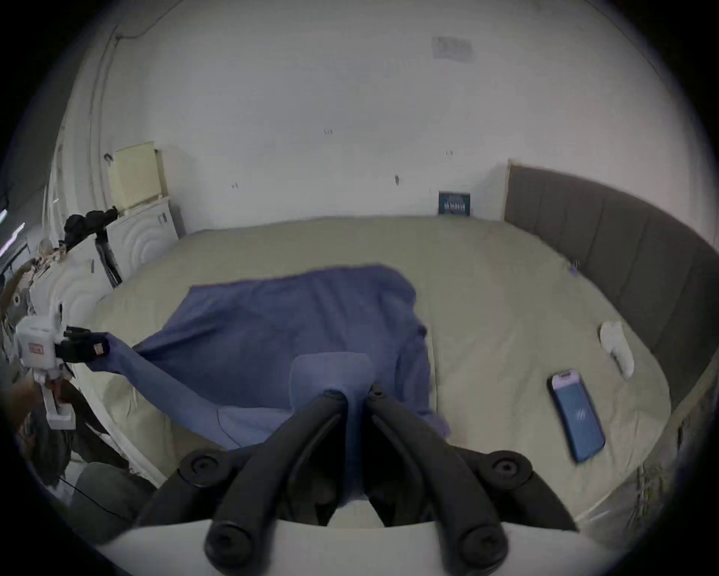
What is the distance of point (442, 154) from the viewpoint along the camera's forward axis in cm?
88.6

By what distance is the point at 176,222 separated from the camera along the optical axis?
1242mm

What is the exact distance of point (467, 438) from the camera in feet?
0.620

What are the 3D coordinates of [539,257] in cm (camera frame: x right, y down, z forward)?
(54.9, -9.4, 49.2)

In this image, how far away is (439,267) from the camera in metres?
0.519

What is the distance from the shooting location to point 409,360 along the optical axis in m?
0.280

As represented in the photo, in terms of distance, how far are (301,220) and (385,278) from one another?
838 mm

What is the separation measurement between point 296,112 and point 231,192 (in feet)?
2.095

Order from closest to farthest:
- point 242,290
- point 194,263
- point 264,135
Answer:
point 242,290 < point 194,263 < point 264,135

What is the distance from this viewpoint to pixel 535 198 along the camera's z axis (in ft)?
1.985

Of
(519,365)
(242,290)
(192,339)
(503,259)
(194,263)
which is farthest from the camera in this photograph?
(194,263)

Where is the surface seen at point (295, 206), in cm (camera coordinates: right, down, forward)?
(-36.6, -46.9, 112.9)

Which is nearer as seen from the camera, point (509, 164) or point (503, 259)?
point (503, 259)

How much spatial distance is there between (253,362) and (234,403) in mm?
78

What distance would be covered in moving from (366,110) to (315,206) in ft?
1.945

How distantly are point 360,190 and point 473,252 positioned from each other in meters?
0.705

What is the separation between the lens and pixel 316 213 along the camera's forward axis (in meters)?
1.137

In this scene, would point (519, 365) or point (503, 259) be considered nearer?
point (519, 365)

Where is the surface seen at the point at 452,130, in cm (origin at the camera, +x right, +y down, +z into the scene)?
(46.6, -78.7, 80.6)

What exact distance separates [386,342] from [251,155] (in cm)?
127.1

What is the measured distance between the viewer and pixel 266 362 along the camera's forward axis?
30.8 centimetres

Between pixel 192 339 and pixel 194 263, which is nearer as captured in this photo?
pixel 192 339

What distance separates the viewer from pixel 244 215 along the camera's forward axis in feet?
3.894
